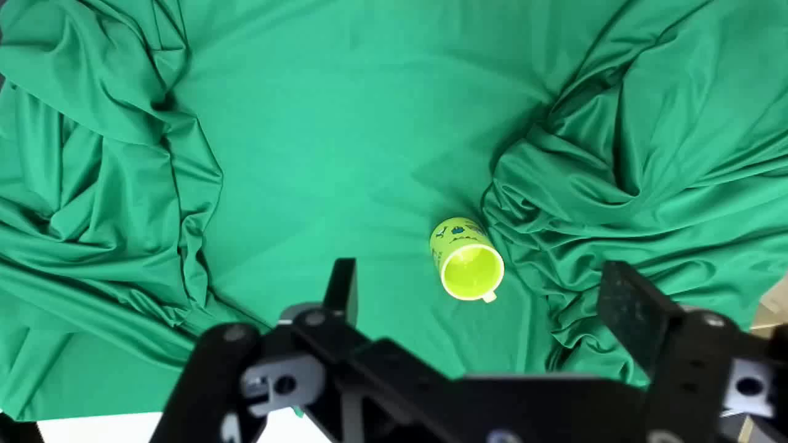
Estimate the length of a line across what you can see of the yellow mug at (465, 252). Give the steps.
Physical size ≈ 12.1 cm
Endpoints: (454, 217), (481, 298)
Size in the image = √((481 - 454)² + (298 - 217)²) = 85 px
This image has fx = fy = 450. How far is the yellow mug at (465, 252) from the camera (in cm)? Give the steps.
Depth = focal length · physical size / size in the image = 450 · 12.1 / 85 = 64.1 cm
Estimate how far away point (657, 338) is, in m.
0.126
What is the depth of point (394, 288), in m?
0.712
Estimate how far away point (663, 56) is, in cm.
55.1
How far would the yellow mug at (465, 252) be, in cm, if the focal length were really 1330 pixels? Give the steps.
Depth = focal length · physical size / size in the image = 1330 · 12.1 / 85 = 189.3 cm
